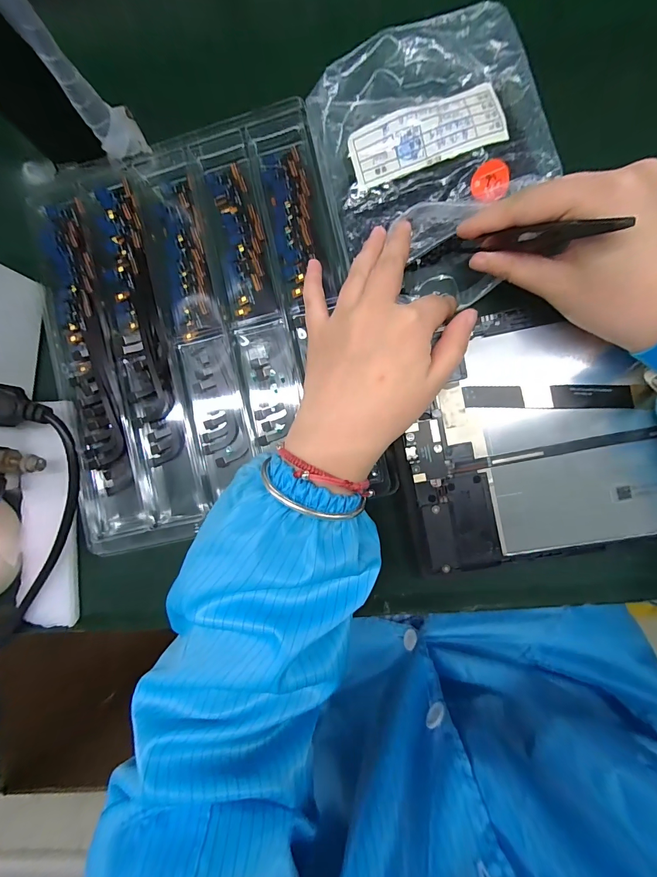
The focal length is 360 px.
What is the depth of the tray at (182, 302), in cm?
25.9
